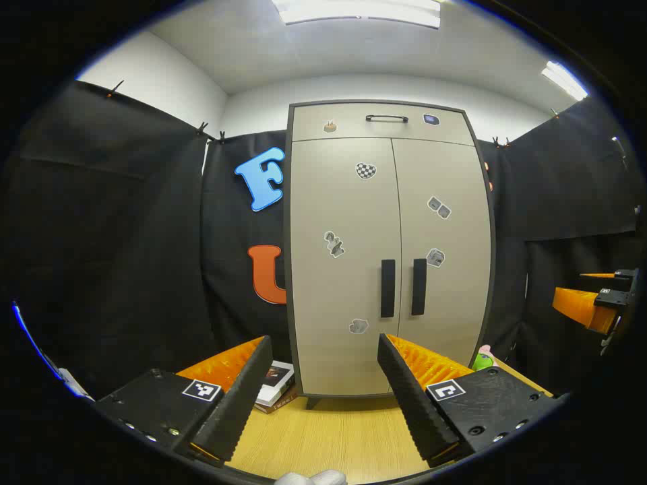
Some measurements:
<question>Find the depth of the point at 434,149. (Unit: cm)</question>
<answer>45.6 cm</answer>
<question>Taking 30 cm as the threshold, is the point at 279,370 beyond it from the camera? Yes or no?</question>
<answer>Yes</answer>
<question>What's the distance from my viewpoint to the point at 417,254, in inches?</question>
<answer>18.0 in</answer>
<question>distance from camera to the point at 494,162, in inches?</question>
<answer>32.5 in</answer>
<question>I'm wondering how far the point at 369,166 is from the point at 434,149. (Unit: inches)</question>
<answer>7.5 in</answer>
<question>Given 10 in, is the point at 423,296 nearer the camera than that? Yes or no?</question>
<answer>No</answer>
